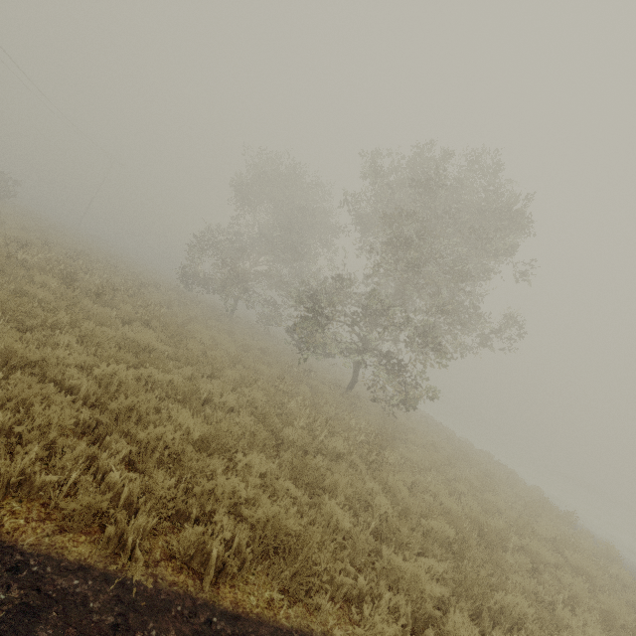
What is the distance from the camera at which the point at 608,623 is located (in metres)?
6.14

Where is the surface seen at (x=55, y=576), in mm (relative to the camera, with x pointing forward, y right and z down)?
(2658, -2197, 2164)

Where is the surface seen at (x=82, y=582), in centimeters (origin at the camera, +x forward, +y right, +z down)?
(272, -201, 226)

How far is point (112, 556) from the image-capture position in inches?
120

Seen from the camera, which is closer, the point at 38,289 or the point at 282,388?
the point at 38,289

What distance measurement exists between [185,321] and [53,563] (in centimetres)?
1345

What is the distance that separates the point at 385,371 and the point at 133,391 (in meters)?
10.9

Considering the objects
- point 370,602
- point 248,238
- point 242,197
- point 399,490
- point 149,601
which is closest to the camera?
point 149,601

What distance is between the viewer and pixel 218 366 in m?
9.55

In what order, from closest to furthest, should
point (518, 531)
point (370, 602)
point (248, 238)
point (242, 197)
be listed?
point (370, 602), point (518, 531), point (242, 197), point (248, 238)

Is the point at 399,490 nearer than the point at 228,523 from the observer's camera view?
No

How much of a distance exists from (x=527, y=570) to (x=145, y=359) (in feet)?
29.8

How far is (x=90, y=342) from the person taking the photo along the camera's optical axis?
684 cm

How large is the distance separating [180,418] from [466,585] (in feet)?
16.4

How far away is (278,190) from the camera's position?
83.2 feet

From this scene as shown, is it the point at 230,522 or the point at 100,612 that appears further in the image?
the point at 230,522

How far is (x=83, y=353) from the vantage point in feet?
20.9

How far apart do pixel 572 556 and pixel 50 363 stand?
12.5 metres

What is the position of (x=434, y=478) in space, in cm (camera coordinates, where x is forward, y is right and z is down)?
(948, 348, 479)

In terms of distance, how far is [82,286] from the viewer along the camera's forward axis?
11328mm

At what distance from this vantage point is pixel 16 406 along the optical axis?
3885mm

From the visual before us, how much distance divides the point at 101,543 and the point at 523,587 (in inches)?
277
